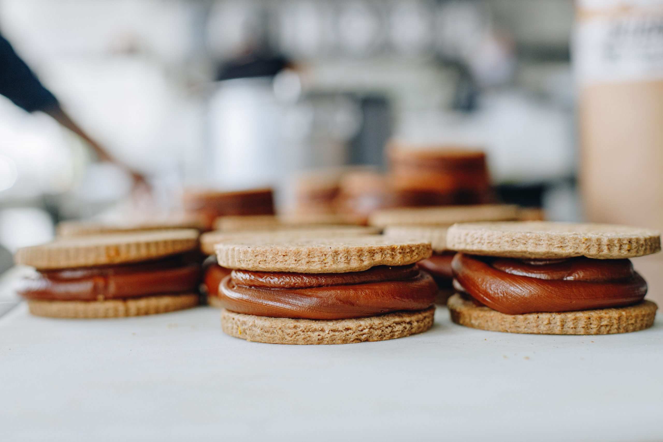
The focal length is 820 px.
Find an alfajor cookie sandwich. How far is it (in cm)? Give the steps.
Location: (325, 289)
Edges: (219, 289), (436, 289)
Span in the image = 436 - 219 = 217 px
True span ≈ 7.0 cm
Depth = focal length · true span / span in the image = 820 · 7.0 / 217 = 26.5 cm
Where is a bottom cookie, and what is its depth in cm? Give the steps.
Location: (326, 328)
Edges: (223, 330), (431, 324)
Span in the image = √((431 - 223)² + (330 - 324)²) = 208 px
True span ≈ 6.7 cm
Depth = focal length · true span / span in the image = 820 · 6.7 / 208 = 26.4 cm
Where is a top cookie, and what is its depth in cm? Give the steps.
Location: (319, 253)
Edges: (217, 255), (430, 251)
Span in the image = √((430 - 217)² + (255 - 251)²) = 213 px
True span ≈ 6.8 cm
Depth = focal length · true span / span in the image = 820 · 6.8 / 213 = 26.2 cm
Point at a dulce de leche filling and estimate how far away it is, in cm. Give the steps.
Location: (328, 292)
Edges: (219, 296), (436, 290)
Span in the image = √((436 - 219)² + (296 - 290)²) = 217 px
True span ≈ 7.0 cm
Depth = focal length · true span / span in the image = 820 · 7.0 / 217 = 26.5 cm
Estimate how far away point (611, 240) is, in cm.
25.8
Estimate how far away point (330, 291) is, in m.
0.260
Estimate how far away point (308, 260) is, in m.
0.257
